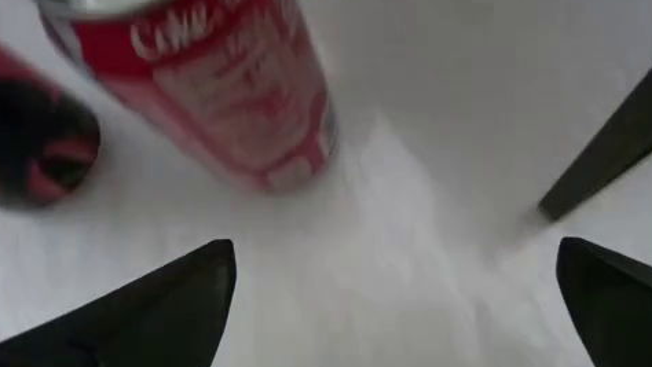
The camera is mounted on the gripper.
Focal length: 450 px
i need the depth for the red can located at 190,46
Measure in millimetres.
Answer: That's 110 mm.
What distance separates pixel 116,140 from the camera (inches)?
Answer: The depth is 9.3 in.
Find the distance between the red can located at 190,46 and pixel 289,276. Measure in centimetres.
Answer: I'd say 11.4 cm.
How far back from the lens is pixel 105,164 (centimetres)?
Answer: I'd say 23.2 cm.
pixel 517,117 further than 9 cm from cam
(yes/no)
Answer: yes
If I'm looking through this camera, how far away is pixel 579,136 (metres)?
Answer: Pixel 579,136 sits about 0.188 m away.
